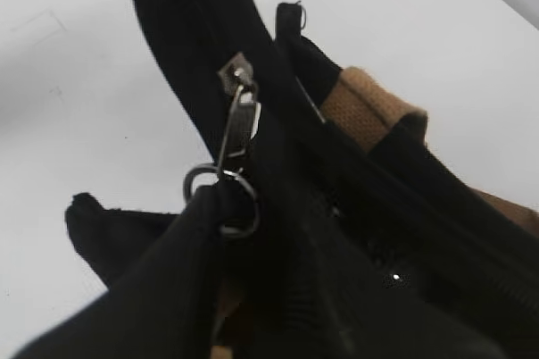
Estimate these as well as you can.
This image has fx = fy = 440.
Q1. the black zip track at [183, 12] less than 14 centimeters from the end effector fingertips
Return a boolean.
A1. true

